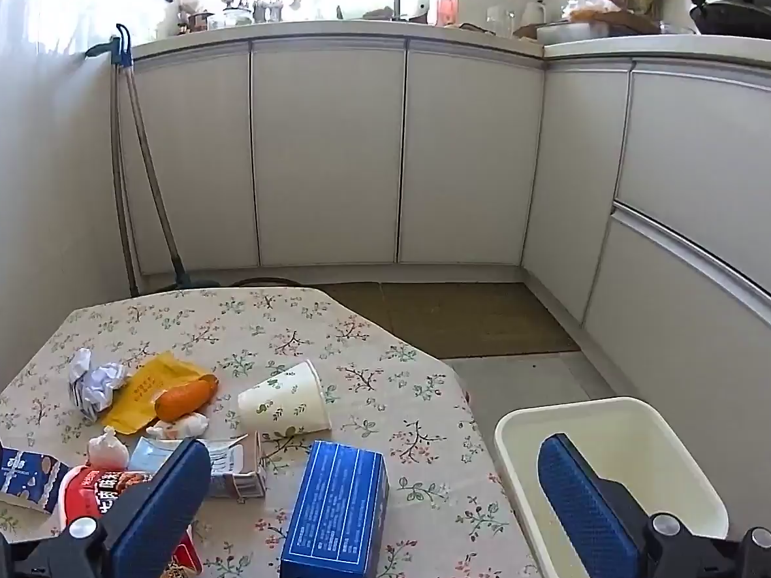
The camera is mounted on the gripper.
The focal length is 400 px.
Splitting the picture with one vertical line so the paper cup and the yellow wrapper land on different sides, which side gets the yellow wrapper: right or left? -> Left
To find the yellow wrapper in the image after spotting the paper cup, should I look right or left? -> Left
